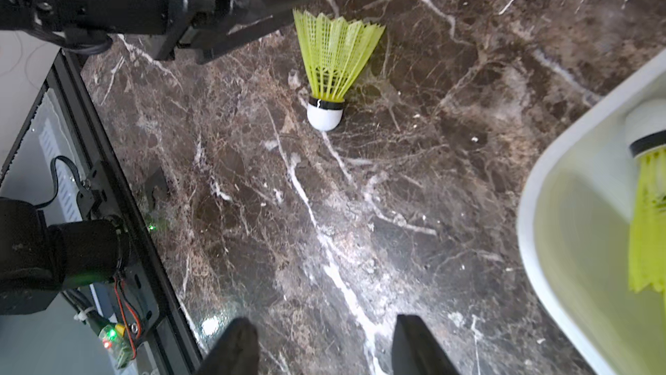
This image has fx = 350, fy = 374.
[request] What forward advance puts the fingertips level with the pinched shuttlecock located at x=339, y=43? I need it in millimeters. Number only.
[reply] 163
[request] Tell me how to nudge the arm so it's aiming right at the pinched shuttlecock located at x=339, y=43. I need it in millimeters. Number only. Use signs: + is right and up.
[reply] +7, +37
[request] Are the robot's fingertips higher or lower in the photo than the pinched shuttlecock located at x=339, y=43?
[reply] lower
